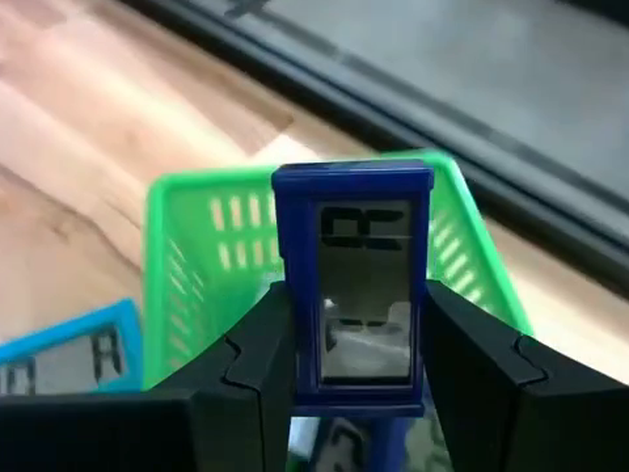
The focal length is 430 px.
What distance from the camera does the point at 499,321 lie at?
0.080 meters

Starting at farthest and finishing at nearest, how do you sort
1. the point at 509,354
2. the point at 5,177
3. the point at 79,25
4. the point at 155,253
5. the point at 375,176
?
the point at 79,25
the point at 5,177
the point at 155,253
the point at 375,176
the point at 509,354

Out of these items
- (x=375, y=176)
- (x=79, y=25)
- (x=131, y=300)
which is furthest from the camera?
(x=79, y=25)

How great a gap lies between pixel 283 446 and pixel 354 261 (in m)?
0.040

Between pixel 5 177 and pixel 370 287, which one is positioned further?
pixel 5 177

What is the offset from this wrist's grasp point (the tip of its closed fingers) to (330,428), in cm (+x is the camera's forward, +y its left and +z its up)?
(1.8, 0.9, -4.0)

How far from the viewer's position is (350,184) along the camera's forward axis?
0.089m

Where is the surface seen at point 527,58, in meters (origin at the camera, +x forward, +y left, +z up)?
(1.174, -0.603, 0.502)

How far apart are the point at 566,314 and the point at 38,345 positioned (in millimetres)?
222

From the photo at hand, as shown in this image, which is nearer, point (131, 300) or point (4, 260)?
point (131, 300)

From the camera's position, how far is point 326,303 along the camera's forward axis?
0.320 ft

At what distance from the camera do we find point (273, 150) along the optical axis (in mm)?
238

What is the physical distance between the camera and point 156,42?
0.276 meters

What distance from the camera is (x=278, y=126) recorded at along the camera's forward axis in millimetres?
247

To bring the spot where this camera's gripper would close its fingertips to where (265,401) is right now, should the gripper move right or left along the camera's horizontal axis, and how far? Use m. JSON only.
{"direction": "left", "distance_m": 0.021}

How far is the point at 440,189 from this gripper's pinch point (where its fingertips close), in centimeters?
7.3

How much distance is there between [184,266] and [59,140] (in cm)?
12.7

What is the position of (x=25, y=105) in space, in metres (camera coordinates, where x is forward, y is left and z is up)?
(0.238, 0.160, 0.072)

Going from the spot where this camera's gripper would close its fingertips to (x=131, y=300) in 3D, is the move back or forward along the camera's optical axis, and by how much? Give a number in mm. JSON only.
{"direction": "forward", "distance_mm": 58}

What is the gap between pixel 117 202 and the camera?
211 mm

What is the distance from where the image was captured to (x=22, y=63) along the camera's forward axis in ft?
0.838

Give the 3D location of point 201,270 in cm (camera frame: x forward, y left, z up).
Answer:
(17.4, 4.6, -1.4)

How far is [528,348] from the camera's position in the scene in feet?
0.224

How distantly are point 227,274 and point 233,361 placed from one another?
0.120 m

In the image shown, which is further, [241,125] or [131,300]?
[241,125]

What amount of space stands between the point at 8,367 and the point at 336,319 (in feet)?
0.424

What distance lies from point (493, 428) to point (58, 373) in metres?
0.151
